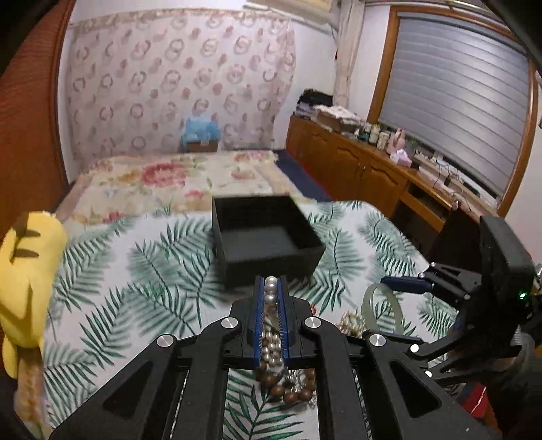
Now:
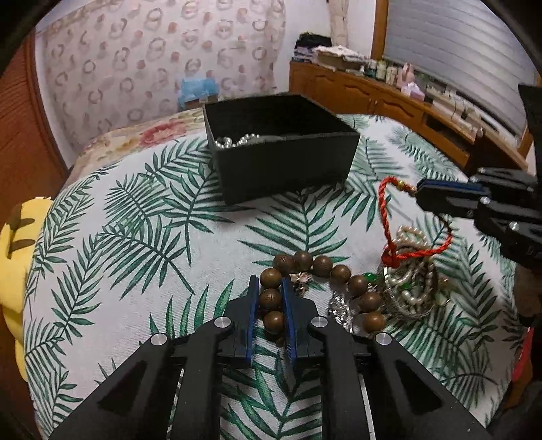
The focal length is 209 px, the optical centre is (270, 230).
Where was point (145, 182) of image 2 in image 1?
[162, 253]
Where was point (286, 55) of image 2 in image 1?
[288, 109]
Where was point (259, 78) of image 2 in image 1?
[259, 129]
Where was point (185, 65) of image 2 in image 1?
[193, 104]
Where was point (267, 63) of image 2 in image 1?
[269, 115]
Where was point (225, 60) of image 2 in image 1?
[230, 105]
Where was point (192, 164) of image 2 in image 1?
[199, 245]
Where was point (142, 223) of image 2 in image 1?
[163, 290]
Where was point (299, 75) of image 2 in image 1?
[297, 131]
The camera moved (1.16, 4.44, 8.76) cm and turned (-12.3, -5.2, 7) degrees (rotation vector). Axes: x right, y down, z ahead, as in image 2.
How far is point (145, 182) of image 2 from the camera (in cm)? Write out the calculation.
Same point in image 1: (162, 253)
Lens distortion: too large to triangulate
Depth ≈ 20.2 cm
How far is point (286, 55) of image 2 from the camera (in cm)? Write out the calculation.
Same point in image 1: (288, 109)
Lens distortion: too large to triangulate
Depth ≈ 160.1 cm
